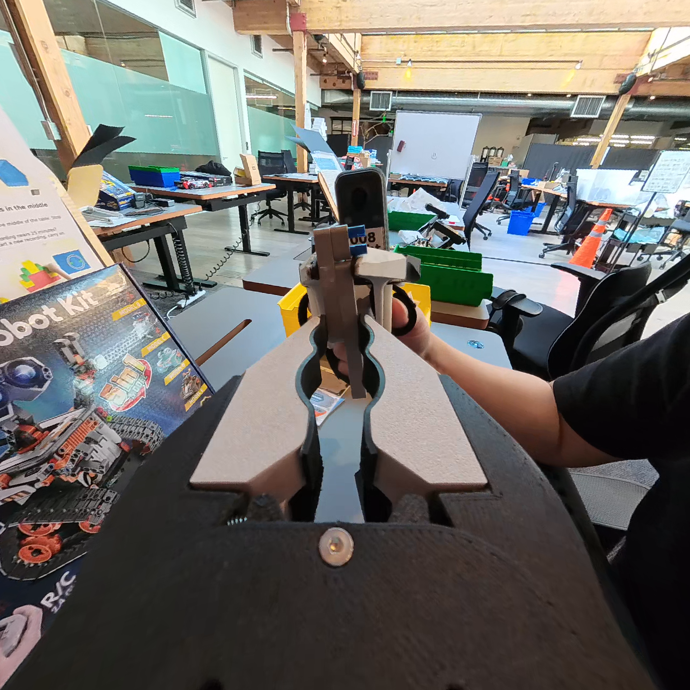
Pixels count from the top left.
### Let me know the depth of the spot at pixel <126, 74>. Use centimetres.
377.3

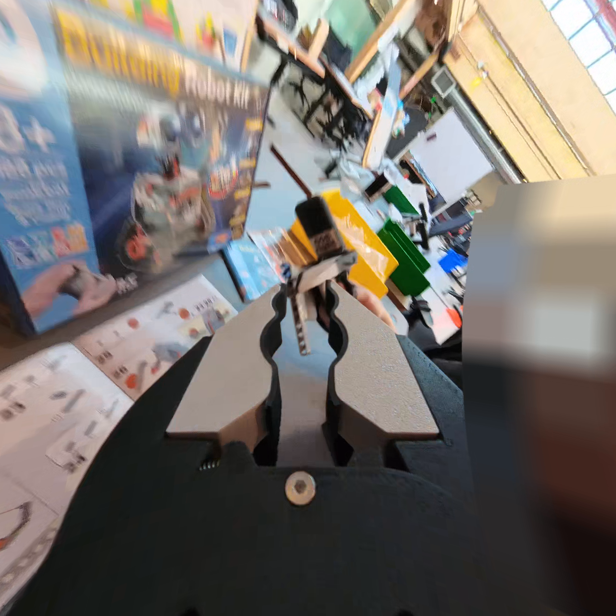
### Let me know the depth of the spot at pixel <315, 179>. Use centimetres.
98.7

